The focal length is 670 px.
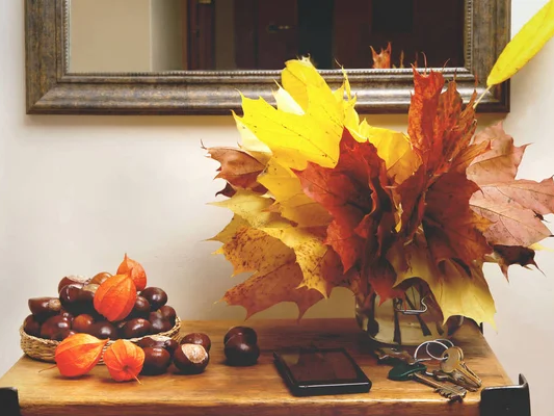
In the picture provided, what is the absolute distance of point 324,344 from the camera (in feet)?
3.53

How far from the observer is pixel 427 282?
2.94 ft

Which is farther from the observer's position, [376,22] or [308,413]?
[376,22]

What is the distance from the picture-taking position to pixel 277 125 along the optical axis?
88 centimetres

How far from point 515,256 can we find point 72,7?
875 millimetres

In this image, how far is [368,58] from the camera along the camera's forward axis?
1222 millimetres

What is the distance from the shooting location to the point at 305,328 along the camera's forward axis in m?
1.16

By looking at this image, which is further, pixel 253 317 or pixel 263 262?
pixel 253 317

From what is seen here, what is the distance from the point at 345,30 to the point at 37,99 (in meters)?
0.57

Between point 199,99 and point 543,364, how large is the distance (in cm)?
81

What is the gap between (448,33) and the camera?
122 centimetres

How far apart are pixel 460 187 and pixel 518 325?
528 millimetres

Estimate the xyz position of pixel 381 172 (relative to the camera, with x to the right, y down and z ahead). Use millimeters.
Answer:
(135, -46, 865)

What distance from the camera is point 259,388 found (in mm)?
883

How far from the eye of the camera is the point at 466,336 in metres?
1.09

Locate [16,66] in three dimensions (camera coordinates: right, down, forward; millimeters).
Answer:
(-484, -263, 1243)

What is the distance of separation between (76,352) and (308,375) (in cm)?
31

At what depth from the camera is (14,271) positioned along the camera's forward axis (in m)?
1.27

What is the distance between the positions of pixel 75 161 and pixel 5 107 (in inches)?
6.4

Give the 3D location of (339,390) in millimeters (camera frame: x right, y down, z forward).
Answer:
(80, 233, 858)

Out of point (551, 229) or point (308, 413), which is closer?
point (308, 413)
